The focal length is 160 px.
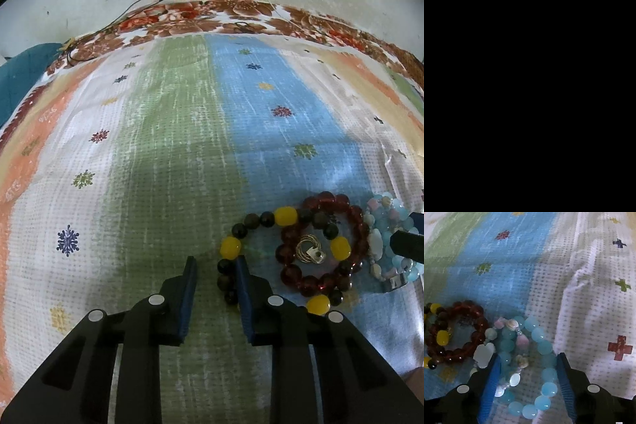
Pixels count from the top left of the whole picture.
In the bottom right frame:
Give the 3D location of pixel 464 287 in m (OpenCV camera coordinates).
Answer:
(-0.071, -0.032, 0.164)

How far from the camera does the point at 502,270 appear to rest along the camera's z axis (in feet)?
0.523

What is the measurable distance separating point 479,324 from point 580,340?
3.34 inches

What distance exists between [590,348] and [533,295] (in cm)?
6.6

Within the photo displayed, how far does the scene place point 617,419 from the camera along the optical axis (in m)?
0.062

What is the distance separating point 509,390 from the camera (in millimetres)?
115

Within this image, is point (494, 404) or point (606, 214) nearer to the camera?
point (494, 404)

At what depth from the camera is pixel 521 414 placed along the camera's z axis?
0.107 m

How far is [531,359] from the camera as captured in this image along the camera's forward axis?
12.2 cm

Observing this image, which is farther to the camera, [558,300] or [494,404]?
[558,300]

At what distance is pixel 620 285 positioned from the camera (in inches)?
5.05

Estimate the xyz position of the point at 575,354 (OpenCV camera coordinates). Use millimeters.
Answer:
(34, 27, 116)

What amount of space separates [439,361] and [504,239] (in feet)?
0.508

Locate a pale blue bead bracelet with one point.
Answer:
(545,348)

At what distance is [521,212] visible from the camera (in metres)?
0.201

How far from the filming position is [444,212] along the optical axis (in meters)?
0.255

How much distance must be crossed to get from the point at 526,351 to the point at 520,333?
1.4 cm
